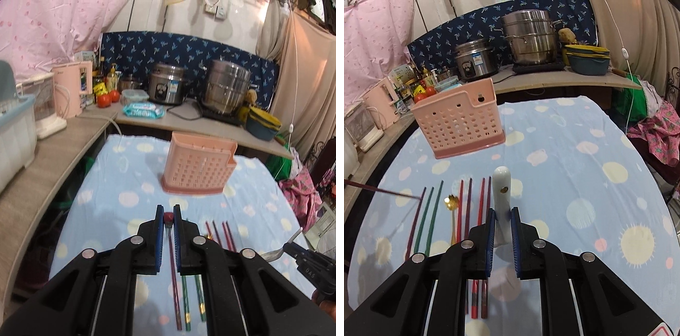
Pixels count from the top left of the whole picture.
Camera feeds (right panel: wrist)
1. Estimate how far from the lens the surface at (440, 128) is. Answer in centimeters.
about 32.9cm
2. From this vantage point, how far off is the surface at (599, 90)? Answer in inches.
about 25.8in
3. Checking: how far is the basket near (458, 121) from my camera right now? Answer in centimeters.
about 31.8cm
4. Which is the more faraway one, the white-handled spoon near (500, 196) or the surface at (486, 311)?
the surface at (486, 311)
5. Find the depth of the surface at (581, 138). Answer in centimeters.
about 33.6cm
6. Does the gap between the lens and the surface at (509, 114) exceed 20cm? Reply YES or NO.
YES
